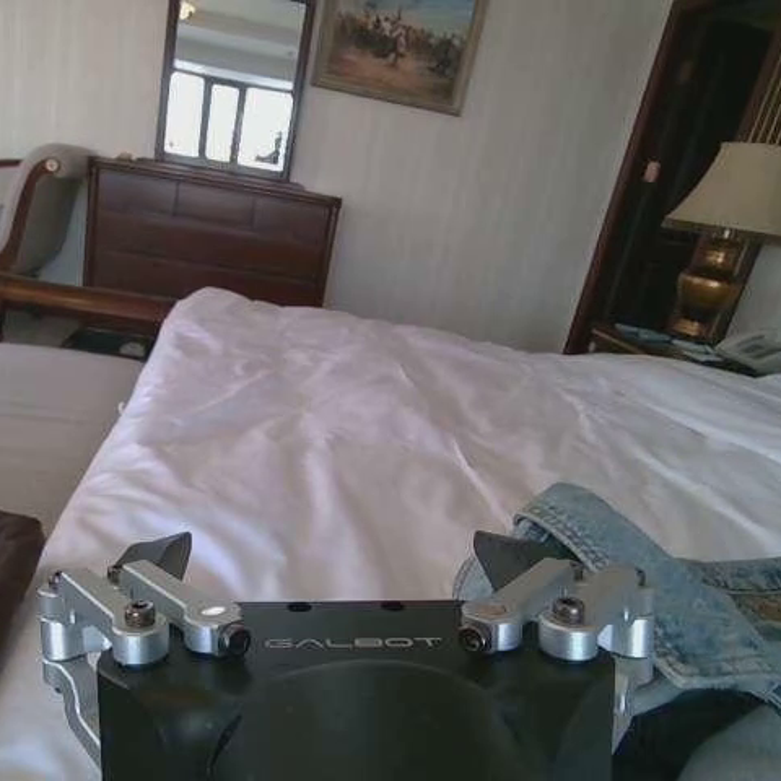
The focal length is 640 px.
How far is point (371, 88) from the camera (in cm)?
337.8
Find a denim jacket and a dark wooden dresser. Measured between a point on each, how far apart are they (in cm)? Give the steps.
Denim jacket: pixel (736, 622), depth ≈ 30.3 cm
Dark wooden dresser: pixel (174, 231), depth ≈ 304.1 cm
Difference across the image ≈ 120.0 cm
Depth difference = 304.1 - 30.3 = 273.8 cm
Total distance = √(difference across the image² + depth difference²) = √(120.0² + 273.8²) = 298.9 cm
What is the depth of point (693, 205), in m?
2.38
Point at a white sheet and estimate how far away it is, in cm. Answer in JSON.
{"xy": [334, 454], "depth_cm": 79.3}
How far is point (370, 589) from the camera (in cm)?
55.1
